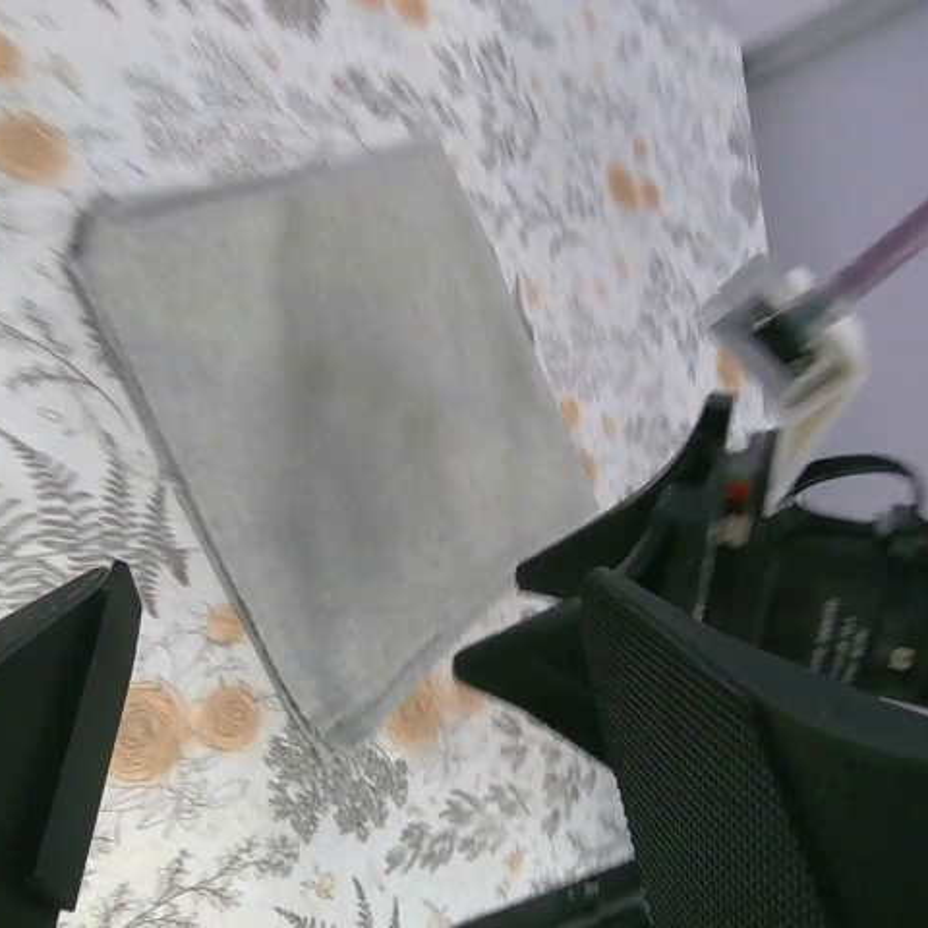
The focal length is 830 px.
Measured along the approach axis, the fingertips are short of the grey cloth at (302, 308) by 25cm.
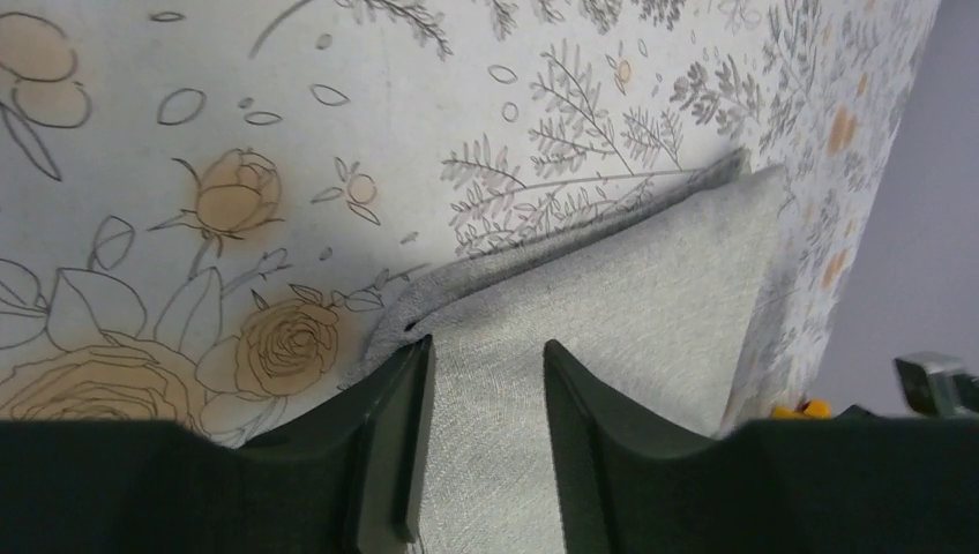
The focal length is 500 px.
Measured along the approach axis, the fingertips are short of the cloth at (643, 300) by 7cm.
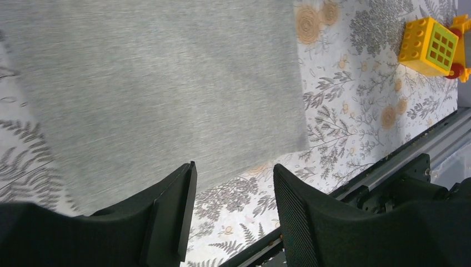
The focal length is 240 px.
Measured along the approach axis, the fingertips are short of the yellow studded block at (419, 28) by 28cm.
